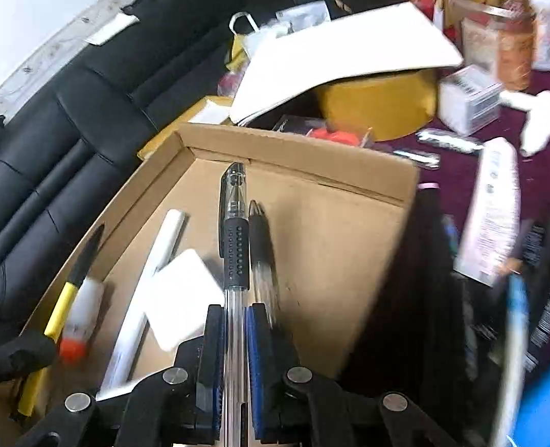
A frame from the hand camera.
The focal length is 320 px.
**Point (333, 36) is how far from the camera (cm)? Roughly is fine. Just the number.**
27

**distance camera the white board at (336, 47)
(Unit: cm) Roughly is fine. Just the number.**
24

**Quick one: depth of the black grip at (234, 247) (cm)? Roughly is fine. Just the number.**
13

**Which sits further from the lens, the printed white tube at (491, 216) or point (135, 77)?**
point (135, 77)

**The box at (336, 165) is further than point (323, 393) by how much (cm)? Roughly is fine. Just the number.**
12

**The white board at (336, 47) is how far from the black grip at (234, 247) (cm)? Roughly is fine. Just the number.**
21

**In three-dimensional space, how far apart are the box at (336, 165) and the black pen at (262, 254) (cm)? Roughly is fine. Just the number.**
7

